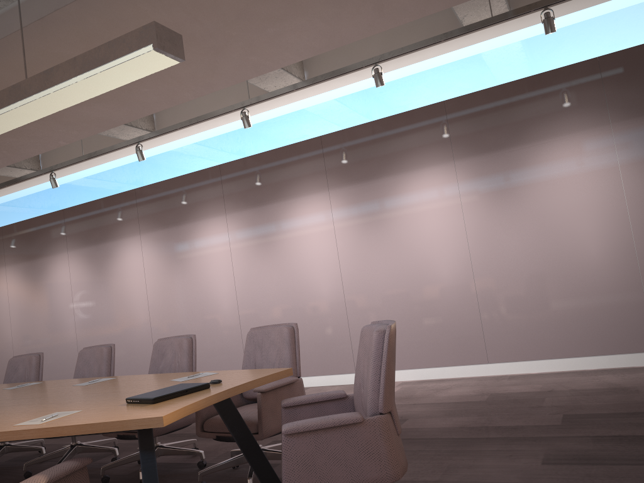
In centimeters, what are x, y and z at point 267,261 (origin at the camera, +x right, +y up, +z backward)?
(-70, -26, -720)

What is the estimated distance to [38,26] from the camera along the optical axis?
363 centimetres

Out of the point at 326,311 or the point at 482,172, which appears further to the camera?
the point at 326,311

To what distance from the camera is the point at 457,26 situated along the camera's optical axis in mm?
6161

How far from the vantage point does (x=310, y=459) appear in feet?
7.32

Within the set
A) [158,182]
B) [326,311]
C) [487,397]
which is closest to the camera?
[487,397]

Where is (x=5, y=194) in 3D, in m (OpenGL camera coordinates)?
(-5.70, 0.84, -10.03)

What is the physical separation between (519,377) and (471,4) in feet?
12.4

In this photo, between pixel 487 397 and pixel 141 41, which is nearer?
pixel 141 41

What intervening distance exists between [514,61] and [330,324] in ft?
12.1

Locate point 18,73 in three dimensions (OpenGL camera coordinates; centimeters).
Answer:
(-230, 127, -424)

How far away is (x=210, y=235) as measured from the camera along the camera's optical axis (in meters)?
7.61

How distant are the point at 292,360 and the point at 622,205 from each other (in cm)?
373

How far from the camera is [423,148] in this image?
6303 millimetres

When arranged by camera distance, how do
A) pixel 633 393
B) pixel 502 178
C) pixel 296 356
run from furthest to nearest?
pixel 502 178
pixel 633 393
pixel 296 356

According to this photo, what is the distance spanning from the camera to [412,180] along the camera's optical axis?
6.35 meters

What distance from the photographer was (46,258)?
29.8 ft

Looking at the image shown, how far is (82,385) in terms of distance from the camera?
3657 mm

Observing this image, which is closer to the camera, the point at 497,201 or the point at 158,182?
the point at 497,201

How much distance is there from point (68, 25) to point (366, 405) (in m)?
3.07

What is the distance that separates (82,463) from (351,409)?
4.14 feet

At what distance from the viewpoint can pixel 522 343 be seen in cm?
580

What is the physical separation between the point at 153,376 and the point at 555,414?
9.45 feet
